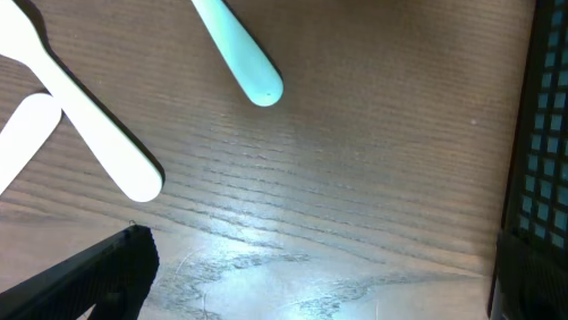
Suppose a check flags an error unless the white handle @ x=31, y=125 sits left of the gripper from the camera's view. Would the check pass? Yes
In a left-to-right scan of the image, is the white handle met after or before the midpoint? Before
